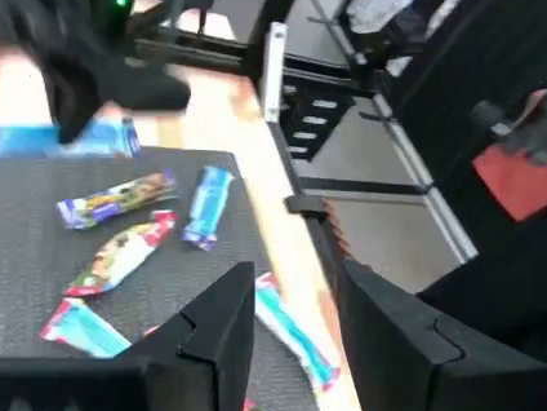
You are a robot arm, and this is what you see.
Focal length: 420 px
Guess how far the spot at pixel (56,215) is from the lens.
17 inches

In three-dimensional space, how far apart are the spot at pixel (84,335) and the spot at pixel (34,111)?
12 inches

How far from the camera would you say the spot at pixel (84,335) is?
13 inches

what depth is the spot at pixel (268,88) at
27 inches

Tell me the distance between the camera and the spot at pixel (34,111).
19 inches

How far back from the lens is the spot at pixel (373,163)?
92 inches

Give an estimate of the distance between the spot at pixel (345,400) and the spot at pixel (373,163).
79 inches

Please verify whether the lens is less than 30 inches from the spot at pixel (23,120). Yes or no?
yes

